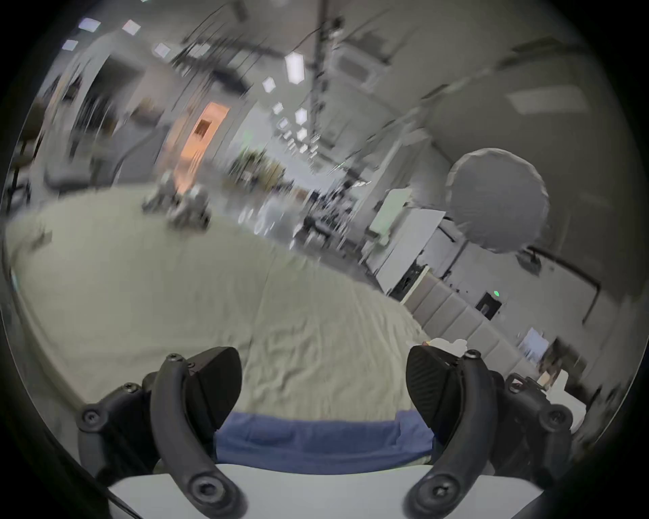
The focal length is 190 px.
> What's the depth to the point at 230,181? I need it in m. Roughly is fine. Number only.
4.8
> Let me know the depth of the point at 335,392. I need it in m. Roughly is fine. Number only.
0.4
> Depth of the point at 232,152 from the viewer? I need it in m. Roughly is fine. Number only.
5.6
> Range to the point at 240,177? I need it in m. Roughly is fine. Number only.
5.0
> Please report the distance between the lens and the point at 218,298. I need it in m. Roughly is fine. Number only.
0.5
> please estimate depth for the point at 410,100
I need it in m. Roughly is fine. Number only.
3.9
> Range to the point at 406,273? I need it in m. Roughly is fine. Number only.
2.9
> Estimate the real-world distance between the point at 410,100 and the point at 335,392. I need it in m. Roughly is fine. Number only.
6.5
